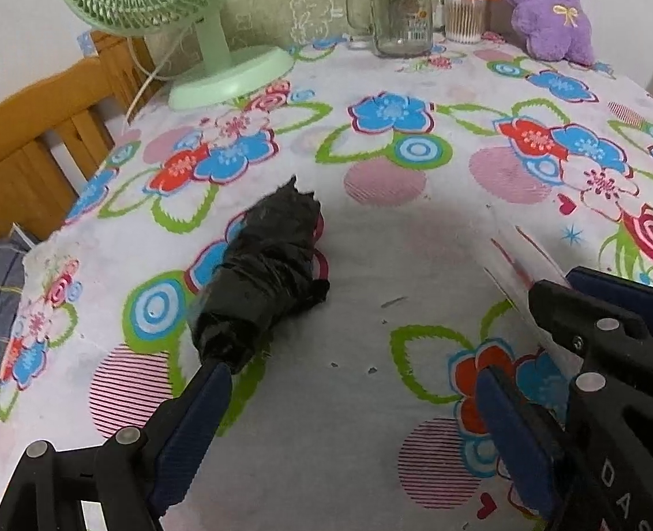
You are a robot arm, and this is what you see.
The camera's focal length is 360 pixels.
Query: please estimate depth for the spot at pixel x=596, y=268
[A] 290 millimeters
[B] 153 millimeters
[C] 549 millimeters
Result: B
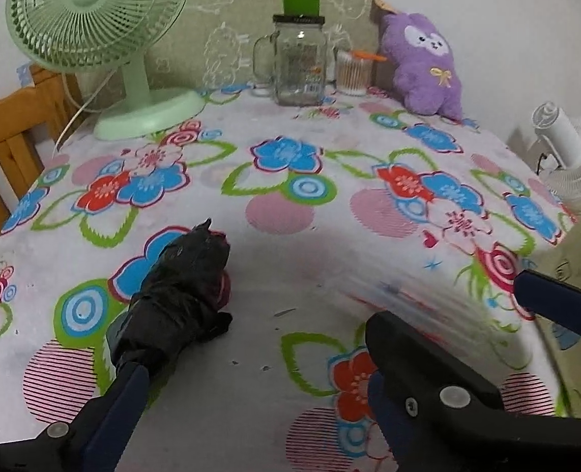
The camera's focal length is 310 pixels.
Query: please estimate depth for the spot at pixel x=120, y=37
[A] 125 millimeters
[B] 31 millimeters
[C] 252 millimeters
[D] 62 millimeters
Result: C
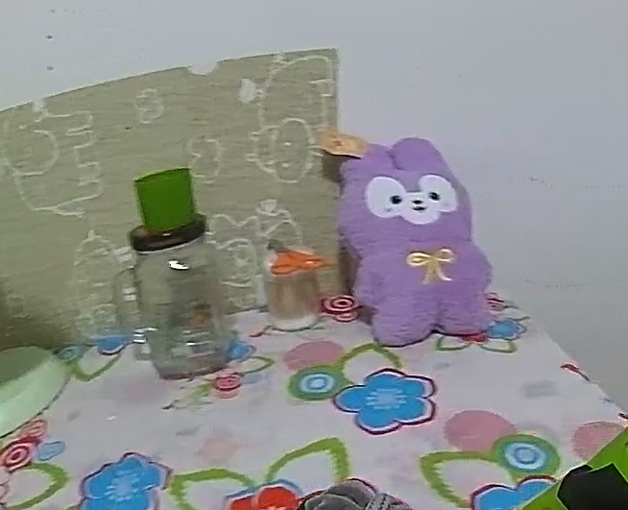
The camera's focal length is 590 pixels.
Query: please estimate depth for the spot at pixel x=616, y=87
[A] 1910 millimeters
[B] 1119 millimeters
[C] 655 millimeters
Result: C
